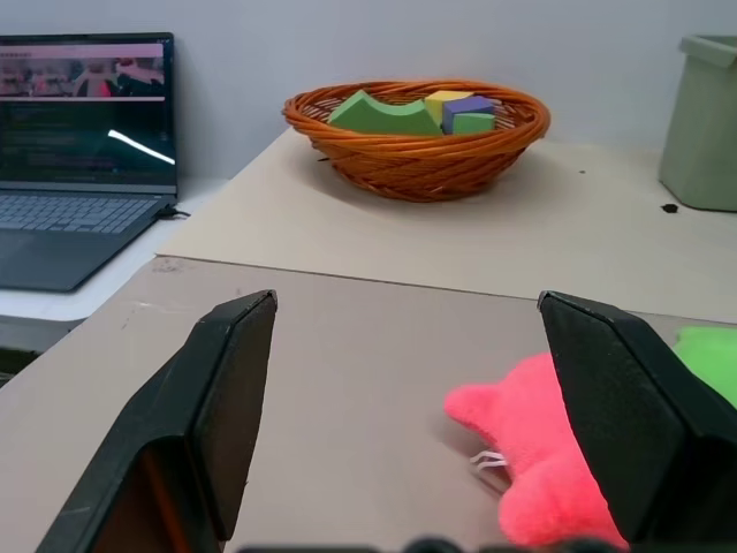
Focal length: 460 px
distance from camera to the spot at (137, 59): 64 centimetres
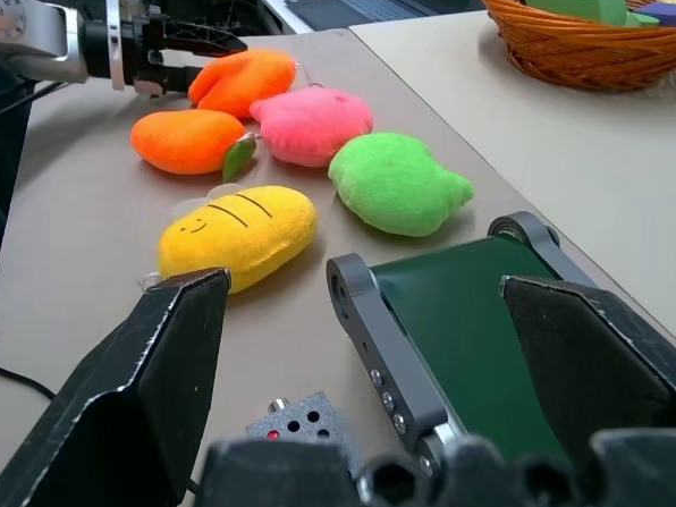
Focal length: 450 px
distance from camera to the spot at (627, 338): 6 centimetres
